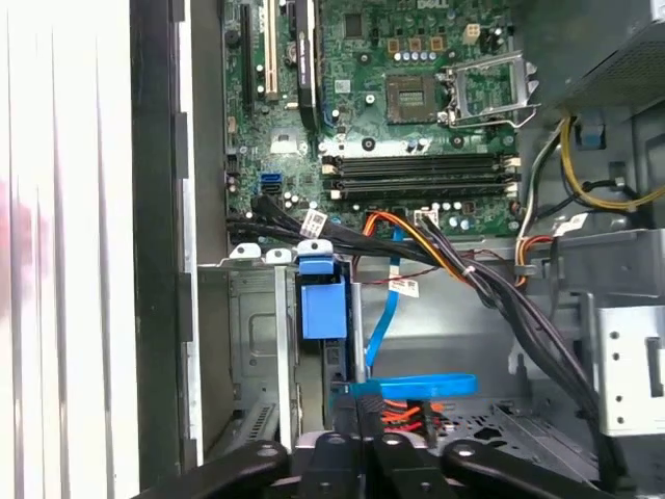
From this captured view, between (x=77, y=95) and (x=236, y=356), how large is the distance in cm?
27.6

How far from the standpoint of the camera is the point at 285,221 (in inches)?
11.29

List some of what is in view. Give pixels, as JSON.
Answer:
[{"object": "blue data cable", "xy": [416, 388]}]

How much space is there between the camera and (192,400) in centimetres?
18.9

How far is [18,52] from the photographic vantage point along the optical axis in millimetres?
372

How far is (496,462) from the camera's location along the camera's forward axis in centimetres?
10.3

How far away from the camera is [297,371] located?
204 millimetres

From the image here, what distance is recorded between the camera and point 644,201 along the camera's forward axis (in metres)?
0.29

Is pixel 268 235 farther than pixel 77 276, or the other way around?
pixel 77 276

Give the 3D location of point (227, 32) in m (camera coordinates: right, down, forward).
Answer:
(-0.087, -0.188, 0.347)

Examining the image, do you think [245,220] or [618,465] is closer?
[618,465]

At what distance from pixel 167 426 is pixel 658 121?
41.5 centimetres

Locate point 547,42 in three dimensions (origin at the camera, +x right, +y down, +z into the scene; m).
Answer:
(0.163, -0.159, 0.307)

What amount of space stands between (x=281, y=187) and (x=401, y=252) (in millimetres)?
117

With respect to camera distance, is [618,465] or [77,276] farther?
[77,276]

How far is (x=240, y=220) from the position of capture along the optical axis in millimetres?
323

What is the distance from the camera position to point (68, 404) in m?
0.36

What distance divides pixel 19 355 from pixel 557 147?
0.50 m
